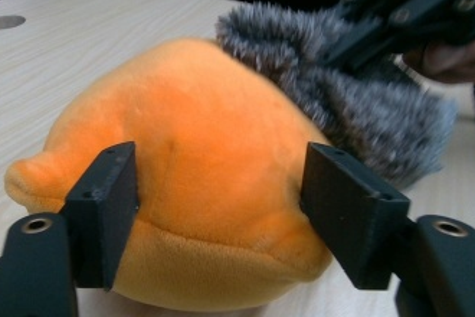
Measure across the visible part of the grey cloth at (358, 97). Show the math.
Physical size: about 10.5 cm
Opposite edges: (242, 6), (438, 159)
Size in the image = sqrt((438 - 242)^2 + (159 - 6)^2) = 249 px
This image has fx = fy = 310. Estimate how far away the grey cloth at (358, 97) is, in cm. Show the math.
Depth = focal length * physical size / size in the image = 310 * 10.5 / 249 = 13.1 cm
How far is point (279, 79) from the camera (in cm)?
13.9
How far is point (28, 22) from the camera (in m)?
0.400
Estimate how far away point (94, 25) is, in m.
0.398
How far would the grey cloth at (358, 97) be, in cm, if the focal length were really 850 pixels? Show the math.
Depth = focal length * physical size / size in the image = 850 * 10.5 / 249 = 35.8 cm
